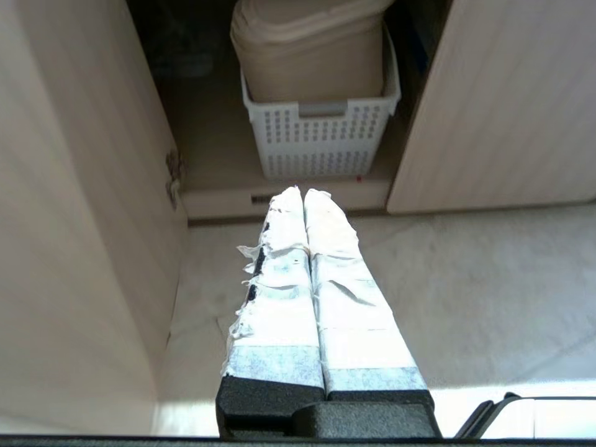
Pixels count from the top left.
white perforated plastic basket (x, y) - column 320, row 134
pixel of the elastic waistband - no elastic waistband in this image
